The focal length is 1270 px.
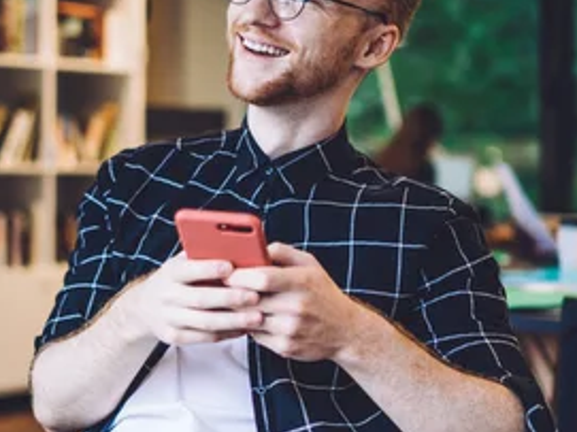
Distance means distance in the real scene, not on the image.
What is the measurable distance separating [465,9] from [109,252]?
5633 mm

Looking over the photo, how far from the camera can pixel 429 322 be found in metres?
1.39

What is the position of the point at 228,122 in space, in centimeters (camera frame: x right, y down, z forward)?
(-34, -54, 736)

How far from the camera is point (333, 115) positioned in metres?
1.53

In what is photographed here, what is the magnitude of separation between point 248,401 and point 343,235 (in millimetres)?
212

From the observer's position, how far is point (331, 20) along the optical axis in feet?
4.83

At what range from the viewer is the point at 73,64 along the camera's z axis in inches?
206

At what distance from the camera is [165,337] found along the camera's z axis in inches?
47.2

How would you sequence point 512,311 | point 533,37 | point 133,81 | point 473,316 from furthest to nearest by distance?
point 533,37 > point 133,81 > point 512,311 > point 473,316

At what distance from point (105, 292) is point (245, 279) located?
0.41m

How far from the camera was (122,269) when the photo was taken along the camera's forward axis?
1.50 meters

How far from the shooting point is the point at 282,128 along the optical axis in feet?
4.98

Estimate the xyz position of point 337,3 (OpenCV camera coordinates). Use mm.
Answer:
(57, -246, 1472)

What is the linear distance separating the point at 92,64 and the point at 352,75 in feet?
12.8

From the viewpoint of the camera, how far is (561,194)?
6356 mm

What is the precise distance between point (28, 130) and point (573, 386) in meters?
3.59

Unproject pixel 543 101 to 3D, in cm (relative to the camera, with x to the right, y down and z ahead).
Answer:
(129, -58, 641)

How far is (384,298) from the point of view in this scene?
1387 millimetres

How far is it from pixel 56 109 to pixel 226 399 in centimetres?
436

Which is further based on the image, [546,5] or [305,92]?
[546,5]

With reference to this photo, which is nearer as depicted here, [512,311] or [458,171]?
[512,311]

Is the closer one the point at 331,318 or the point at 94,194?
the point at 331,318

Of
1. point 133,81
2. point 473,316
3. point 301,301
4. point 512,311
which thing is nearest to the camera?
point 301,301
